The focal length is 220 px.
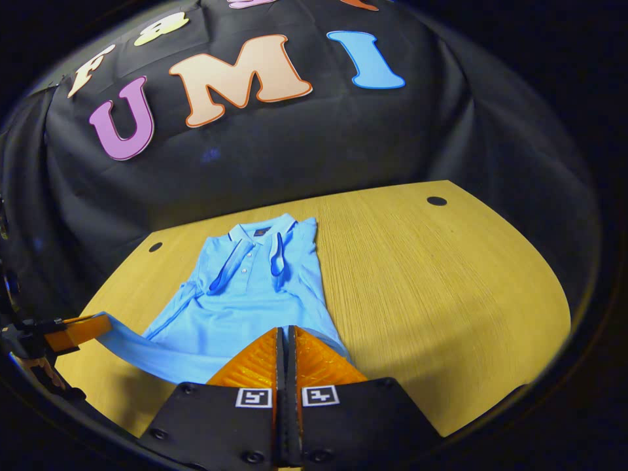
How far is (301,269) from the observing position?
33.4cm

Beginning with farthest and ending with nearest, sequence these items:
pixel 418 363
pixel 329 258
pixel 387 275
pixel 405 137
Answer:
1. pixel 405 137
2. pixel 329 258
3. pixel 387 275
4. pixel 418 363

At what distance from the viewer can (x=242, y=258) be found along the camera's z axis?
15.37 inches

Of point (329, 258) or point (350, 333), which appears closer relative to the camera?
point (350, 333)

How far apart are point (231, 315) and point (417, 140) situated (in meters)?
0.700

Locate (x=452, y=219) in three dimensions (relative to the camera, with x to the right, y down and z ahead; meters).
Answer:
(0.319, -0.043, 0.404)

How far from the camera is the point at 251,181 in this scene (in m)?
0.555

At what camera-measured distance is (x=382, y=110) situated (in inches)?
18.42

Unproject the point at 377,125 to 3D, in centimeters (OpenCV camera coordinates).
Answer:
(19.0, -34.7, 49.5)

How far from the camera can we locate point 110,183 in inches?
16.32

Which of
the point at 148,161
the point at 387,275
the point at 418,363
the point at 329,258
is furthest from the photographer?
the point at 148,161

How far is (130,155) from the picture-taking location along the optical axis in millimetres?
390

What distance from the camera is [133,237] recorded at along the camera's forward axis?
1.816 feet

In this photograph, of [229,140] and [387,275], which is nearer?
[387,275]

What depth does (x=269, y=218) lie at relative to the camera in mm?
542

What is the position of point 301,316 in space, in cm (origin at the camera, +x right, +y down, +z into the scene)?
(-1.4, 12.5, 26.6)

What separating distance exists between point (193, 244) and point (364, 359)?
49.9 centimetres

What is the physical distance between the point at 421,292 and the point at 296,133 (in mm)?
491

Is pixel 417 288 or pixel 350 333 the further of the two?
pixel 417 288

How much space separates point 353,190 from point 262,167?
0.902 feet

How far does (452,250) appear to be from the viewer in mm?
326

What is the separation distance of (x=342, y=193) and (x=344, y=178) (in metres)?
0.051

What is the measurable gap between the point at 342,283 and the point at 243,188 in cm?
42.3
